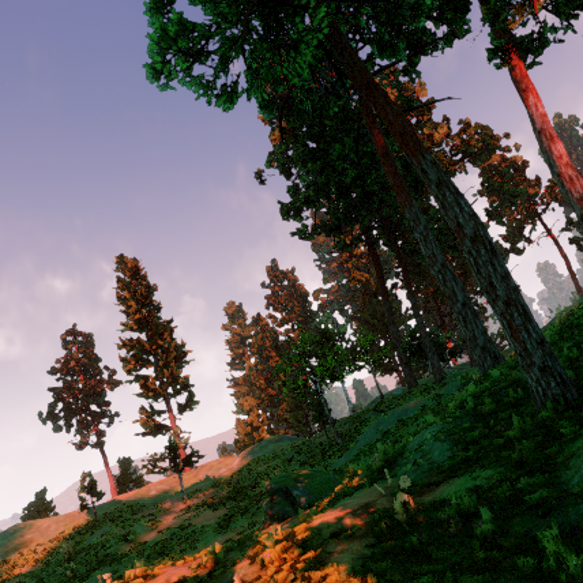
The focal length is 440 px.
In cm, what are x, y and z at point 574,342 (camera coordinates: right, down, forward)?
(765, 140, 1103)

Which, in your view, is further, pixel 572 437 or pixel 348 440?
pixel 348 440

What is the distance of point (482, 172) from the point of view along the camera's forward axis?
61.7 m

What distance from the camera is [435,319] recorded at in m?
68.9

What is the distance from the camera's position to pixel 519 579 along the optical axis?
4308mm

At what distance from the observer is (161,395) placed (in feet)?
150

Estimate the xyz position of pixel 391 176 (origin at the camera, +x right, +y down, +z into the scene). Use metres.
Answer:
(5.22, -5.77, 22.45)

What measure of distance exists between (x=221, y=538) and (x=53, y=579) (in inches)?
354

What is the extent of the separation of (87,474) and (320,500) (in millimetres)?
27775

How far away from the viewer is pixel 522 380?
1035cm

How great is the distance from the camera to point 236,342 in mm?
72746

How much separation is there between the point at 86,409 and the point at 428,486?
54.2 meters

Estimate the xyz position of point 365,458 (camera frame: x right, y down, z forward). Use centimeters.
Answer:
(309, 689, 1714)

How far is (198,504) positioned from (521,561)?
90.5ft

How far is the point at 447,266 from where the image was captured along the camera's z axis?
19.8 meters

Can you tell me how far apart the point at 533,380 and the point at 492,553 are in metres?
3.94

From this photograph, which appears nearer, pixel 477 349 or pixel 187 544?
pixel 477 349

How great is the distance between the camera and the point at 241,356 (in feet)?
233

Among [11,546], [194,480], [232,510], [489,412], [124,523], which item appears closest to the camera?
[489,412]

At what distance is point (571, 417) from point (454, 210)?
4510 millimetres

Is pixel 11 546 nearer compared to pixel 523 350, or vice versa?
pixel 523 350

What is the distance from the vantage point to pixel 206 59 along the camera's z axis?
48.8 feet

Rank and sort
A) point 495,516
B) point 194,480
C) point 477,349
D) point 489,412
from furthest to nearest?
1. point 194,480
2. point 477,349
3. point 489,412
4. point 495,516
